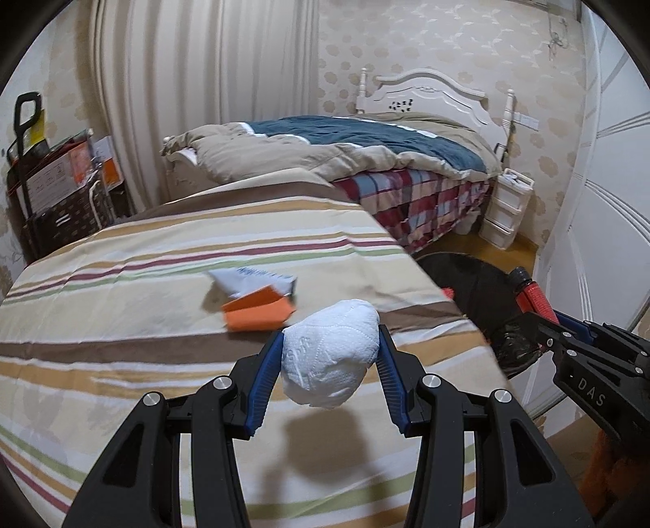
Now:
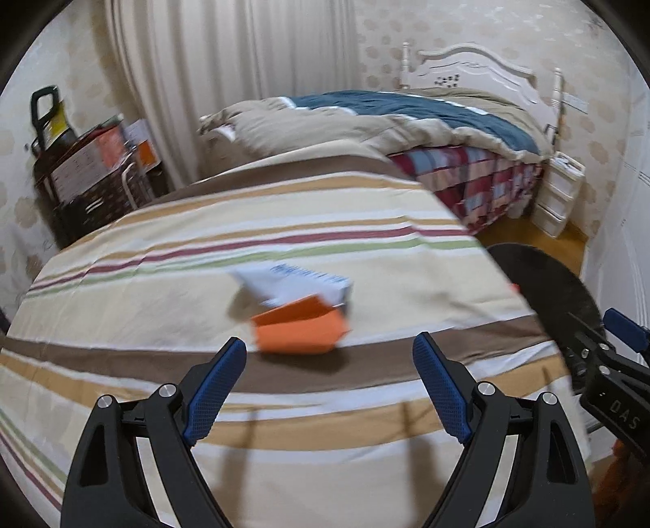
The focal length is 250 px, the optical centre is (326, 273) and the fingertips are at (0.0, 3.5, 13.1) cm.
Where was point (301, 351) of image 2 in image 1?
[259, 328]
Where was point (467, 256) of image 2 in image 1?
[393, 260]
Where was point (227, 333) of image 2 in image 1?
[202, 320]
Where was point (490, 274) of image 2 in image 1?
[412, 272]
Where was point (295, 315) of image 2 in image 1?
[254, 302]
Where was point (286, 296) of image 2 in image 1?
[247, 290]
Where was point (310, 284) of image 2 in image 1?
[267, 280]
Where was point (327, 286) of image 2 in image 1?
[279, 280]
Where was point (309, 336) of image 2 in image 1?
[265, 317]
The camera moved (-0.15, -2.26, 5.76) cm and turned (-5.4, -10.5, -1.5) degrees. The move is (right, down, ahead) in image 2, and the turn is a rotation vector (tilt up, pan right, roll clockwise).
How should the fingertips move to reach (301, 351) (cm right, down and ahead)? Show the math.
Match in image 1: (259, 328)
Lens distortion: small
Corrected for the turn = (259, 328) rotated by (5.4, 10.5, 1.5) degrees = (306, 301)
Disparity in y = 301 - 351 = -50 px
Pixels from centre = 301 - 273 = 28 px
Depth = (focal length * move down - pixels from centre * move ahead) / disparity = (250 * (-2.26) - 28 * 5.76) / (-50) = (-565 - 161.28) / (-50) = -726.28 / (-50) = 14.5 cm
Right of the camera ≈ -1.5 cm
Down from the camera ≈ 4.7 cm
Offset = (right, down, depth) - fingertips = (-1.5, 4.7, 14.5) - (0.0, 3.5, 13.1) = (-1.5, 1.2, 1.4) cm
Is that point where the fingertips would close? maybe
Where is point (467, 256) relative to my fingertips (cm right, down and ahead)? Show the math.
Match in image 1: (393, 260)
Lens distortion: too large to triangulate
Depth ≈ 20.7 cm
Right of the camera ≈ 13.2 cm
Down from the camera ≈ -1.6 cm
Offset = (right, down, depth) - fingertips = (13.2, -1.6, 20.7) - (0.0, 3.5, 13.1) = (13.2, -5.1, 7.6) cm
Is that point where the fingertips would close? no
